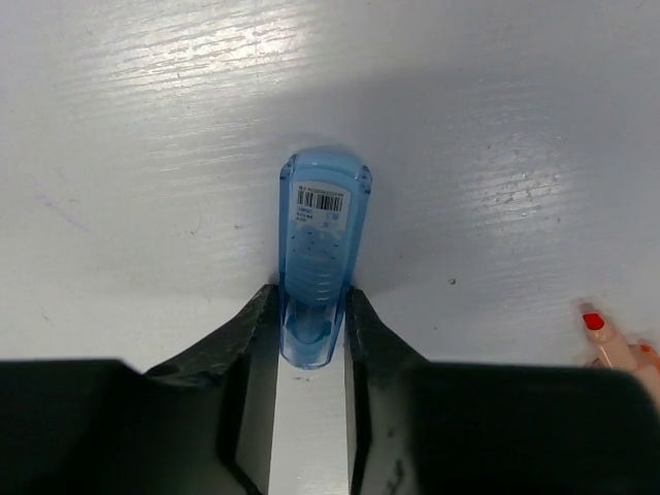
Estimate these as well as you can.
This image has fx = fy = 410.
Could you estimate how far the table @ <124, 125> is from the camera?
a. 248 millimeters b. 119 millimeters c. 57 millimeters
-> b. 119 millimeters
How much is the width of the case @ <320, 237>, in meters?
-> 0.026 meters
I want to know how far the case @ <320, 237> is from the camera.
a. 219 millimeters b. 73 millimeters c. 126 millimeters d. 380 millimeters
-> c. 126 millimeters
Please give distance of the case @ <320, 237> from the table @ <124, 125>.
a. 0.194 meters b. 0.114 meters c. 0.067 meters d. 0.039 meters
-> c. 0.067 meters
